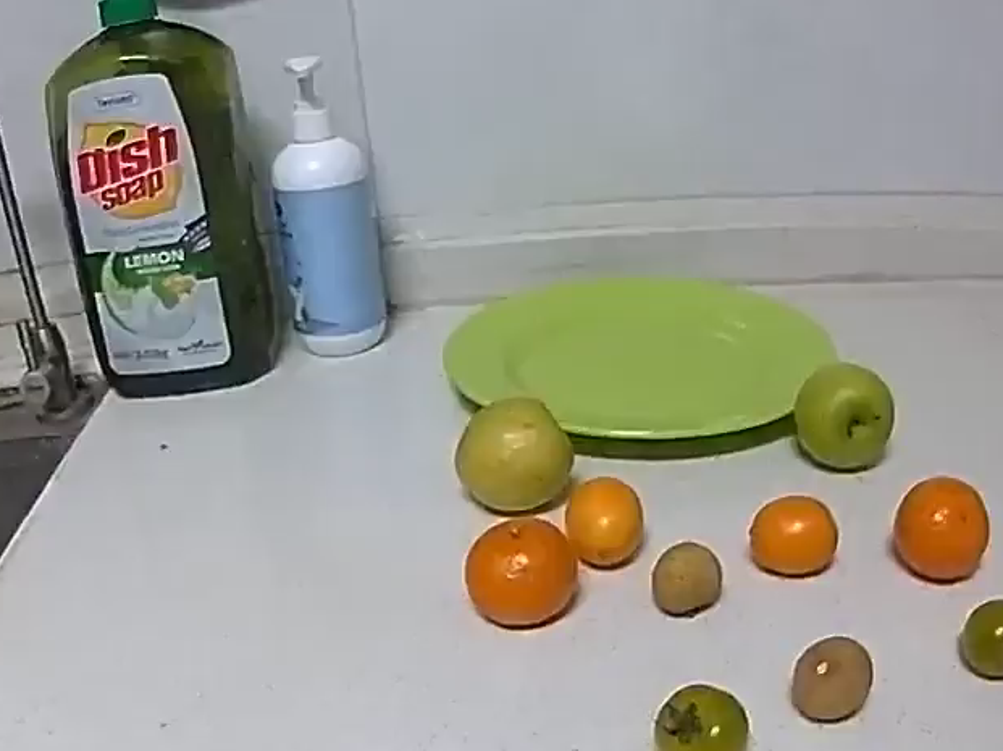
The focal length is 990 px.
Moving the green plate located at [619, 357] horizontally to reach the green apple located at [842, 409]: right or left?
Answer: right
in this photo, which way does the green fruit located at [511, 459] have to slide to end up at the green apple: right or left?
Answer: right
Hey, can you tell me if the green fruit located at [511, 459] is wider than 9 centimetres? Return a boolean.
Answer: false
